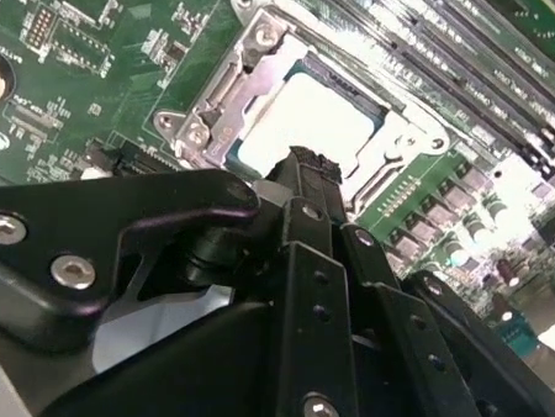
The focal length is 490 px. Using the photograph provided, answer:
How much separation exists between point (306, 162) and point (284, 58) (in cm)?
4.6

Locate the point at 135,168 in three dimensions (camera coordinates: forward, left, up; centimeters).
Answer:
(19.8, 5.8, 1.6)

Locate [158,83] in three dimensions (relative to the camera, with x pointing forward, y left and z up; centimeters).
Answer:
(18.4, 4.5, 4.7)

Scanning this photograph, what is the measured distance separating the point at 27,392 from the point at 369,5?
15.5 centimetres

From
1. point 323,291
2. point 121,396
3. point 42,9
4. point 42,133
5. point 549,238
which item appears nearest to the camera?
point 121,396

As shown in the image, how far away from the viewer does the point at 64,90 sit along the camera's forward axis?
0.185 m

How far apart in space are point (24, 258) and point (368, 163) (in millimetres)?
150

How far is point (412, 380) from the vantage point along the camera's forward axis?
0.078 m

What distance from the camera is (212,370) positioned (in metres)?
0.070

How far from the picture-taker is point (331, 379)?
0.070 m

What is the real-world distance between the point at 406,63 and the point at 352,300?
10.8 cm

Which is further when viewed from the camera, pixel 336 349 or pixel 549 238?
pixel 549 238

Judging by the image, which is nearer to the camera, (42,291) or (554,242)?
(42,291)

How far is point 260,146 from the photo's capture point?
190mm

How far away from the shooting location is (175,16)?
0.171m

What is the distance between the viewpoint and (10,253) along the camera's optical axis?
0.066 metres

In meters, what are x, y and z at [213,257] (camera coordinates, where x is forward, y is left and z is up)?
(0.107, 0.014, -0.011)

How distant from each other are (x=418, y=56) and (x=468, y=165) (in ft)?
0.170

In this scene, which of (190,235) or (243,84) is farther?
(243,84)

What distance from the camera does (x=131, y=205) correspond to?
0.088m

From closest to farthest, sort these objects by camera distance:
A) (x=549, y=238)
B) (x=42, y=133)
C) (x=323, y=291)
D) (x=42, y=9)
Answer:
(x=323, y=291) < (x=42, y=9) < (x=42, y=133) < (x=549, y=238)

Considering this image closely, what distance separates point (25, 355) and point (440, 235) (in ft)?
0.623

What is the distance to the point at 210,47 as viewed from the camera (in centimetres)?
17.7
